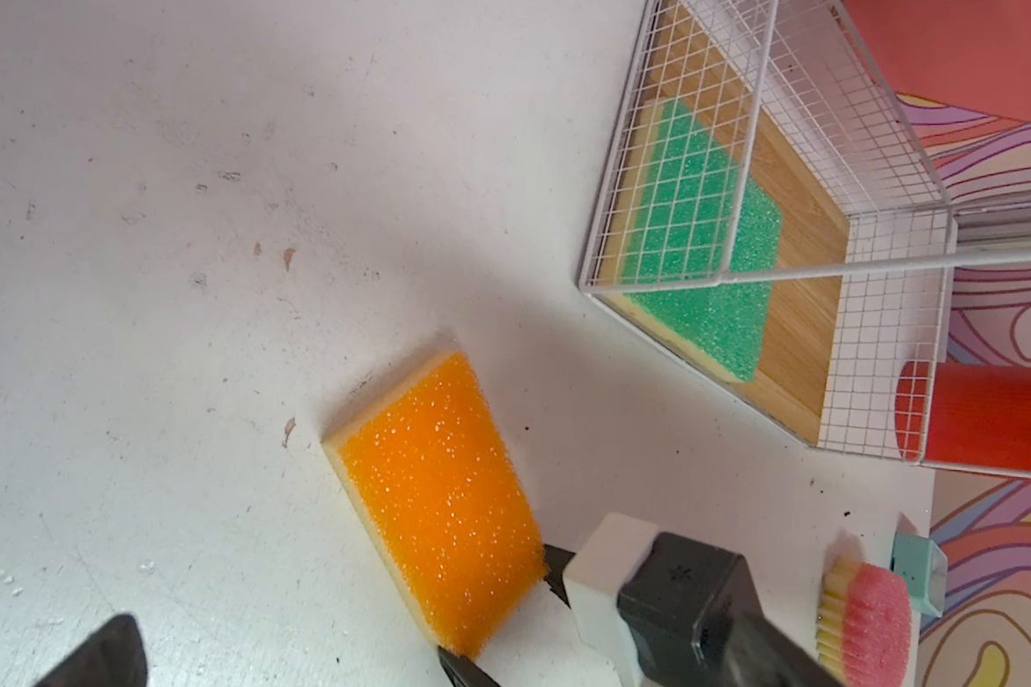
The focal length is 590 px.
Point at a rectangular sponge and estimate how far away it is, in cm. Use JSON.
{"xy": [420, 459], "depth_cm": 24.8}
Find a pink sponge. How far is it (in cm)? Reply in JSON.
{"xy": [860, 613], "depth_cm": 47.5}
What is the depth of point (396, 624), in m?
0.258
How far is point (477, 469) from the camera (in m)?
0.265
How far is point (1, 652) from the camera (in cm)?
17.8
